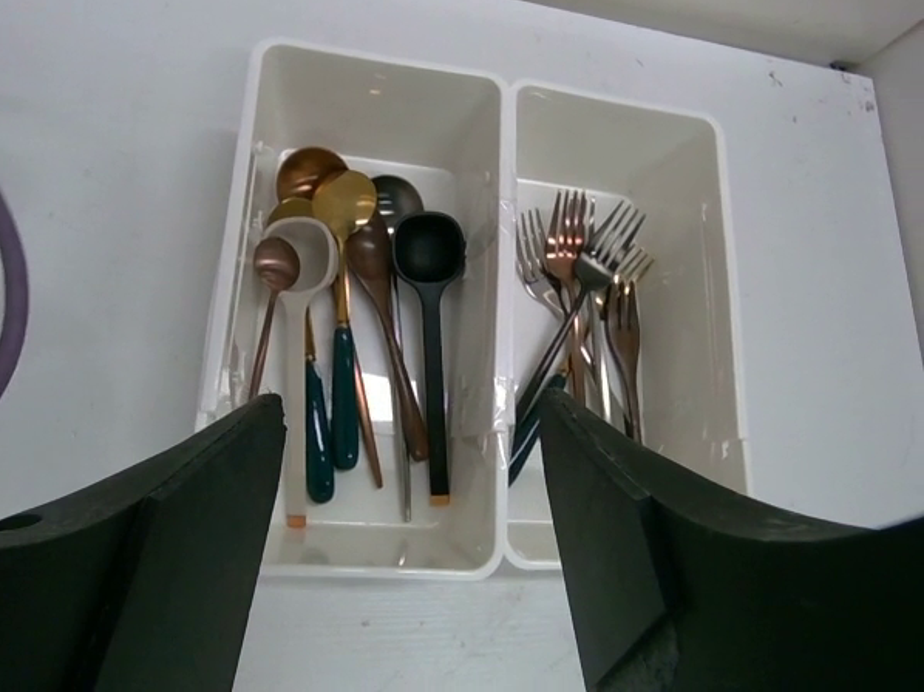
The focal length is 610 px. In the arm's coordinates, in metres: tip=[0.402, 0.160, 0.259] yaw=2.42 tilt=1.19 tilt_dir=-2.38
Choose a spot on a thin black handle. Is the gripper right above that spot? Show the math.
Thin black handle: at (431, 294)
Spot straight below the gripper: (342, 473)
Error right in the image: about 0.048 m
Error up in the image: about 0.103 m
Image right, in the arm's axes = (cos(yaw), sin(yaw)) = (cos(2.42), sin(2.42)) = (-0.751, 0.661)
Image up, in the arm's axes = (-sin(yaw), cos(yaw)) = (-0.661, -0.751)
Move = error right * image right + error up * image up = 0.048 * (-0.751, 0.661) + 0.103 * (-0.661, -0.751) = (-0.104, -0.046) m
Target = tip + move = (0.402, 0.160) + (-0.104, -0.046) = (0.298, 0.114) m
Length of the move = sqrt((-0.104)^2 + (-0.046)^2) = 0.114 m
Lined up (within 0.02 m)? 0.114 >= 0.02, so no
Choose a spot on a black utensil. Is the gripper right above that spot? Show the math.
Black utensil: at (427, 243)
Spot straight below the gripper: (342, 473)
Error right in the image: about 0.045 m
Error up in the image: about 0.137 m
Image right, in the arm's axes = (cos(yaw), sin(yaw)) = (cos(2.42), sin(2.42)) = (-0.751, 0.661)
Image up, in the arm's axes = (-sin(yaw), cos(yaw)) = (-0.661, -0.751)
Move = error right * image right + error up * image up = 0.045 * (-0.751, 0.661) + 0.137 * (-0.661, -0.751) = (-0.124, -0.073) m
Target = tip + move = (0.402, 0.160) + (-0.124, -0.073) = (0.278, 0.087) m
Length of the move = sqrt((-0.124)^2 + (-0.073)^2) = 0.144 m
Lined up (within 0.02 m)? 0.144 >= 0.02, so no
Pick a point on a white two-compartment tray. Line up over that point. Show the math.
White two-compartment tray: at (489, 147)
Spot straight below the gripper: (342, 473)
Error right in the image: about 0.072 m
Error up in the image: about 0.178 m
Image right, in the arm's axes = (cos(yaw), sin(yaw)) = (cos(2.42), sin(2.42)) = (-0.751, 0.661)
Image up, in the arm's axes = (-sin(yaw), cos(yaw)) = (-0.661, -0.751)
Move = error right * image right + error up * image up = 0.072 * (-0.751, 0.661) + 0.178 * (-0.661, -0.751) = (-0.172, -0.086) m
Target = tip + move = (0.402, 0.160) + (-0.172, -0.086) = (0.230, 0.074) m
Length of the move = sqrt((-0.172)^2 + (-0.086)^2) = 0.192 m
Lined up already (within 0.02 m)? 0.192 >= 0.02, so no
